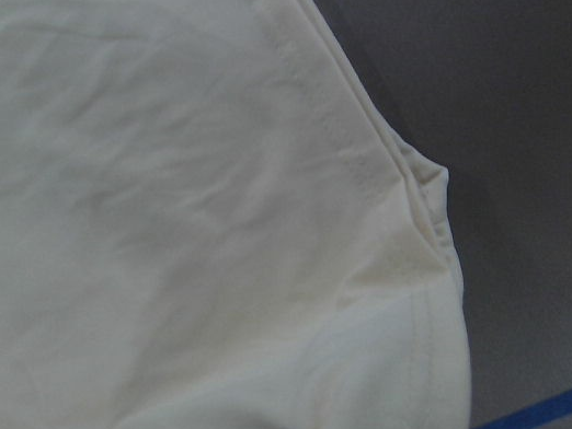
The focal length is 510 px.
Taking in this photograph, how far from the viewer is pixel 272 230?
0.23 meters

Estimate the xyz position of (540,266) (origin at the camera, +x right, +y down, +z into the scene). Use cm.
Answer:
(11.1, 2.3, 22.8)

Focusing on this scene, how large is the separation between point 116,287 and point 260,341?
0.243ft

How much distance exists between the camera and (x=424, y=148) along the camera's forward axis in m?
0.23

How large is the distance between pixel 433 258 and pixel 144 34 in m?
0.17

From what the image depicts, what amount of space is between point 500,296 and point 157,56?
0.19 m

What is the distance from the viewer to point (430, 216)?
225mm

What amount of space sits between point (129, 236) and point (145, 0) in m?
0.11

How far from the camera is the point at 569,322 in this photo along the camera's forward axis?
229 millimetres

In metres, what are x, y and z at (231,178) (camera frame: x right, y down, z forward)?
(-0.025, -0.017, 0.233)

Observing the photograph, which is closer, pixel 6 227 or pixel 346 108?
pixel 346 108

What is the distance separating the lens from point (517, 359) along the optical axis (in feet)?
0.76

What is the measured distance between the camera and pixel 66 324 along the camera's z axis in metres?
0.25

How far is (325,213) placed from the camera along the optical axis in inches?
9.11

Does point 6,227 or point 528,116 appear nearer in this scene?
point 528,116

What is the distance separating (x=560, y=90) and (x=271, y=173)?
129 mm

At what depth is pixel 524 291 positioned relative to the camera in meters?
0.23

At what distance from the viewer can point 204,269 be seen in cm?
23.8

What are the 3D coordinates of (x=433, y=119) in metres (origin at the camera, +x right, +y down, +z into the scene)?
(0.065, -0.042, 0.226)

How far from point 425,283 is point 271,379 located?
0.08 meters

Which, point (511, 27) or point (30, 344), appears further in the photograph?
point (30, 344)
